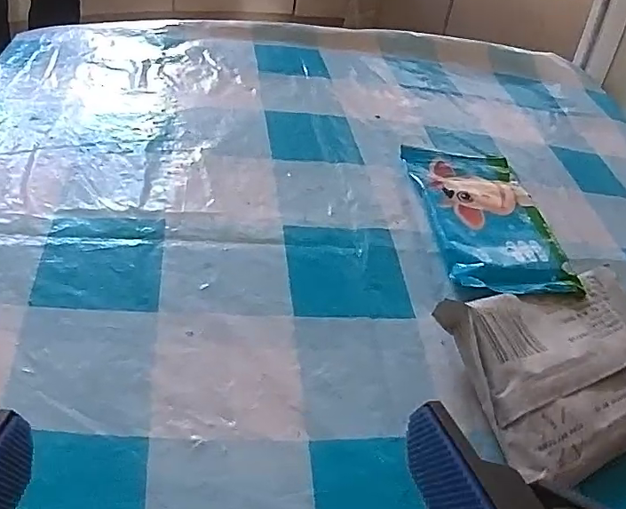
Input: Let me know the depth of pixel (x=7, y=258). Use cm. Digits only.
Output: 21.7
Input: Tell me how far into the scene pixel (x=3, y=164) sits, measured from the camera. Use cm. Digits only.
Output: 26.3
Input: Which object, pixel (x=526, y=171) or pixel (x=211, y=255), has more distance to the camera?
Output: pixel (x=526, y=171)
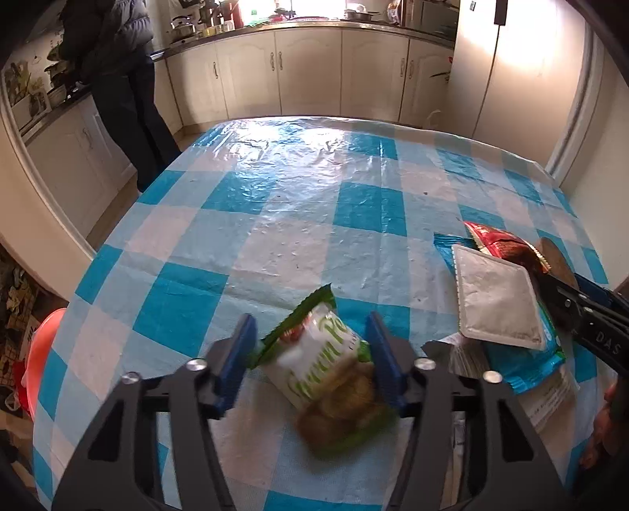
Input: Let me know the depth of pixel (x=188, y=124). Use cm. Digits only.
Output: 151.9
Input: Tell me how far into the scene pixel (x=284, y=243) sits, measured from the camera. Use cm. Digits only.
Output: 16.1
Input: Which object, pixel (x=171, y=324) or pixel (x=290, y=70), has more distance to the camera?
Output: pixel (x=290, y=70)
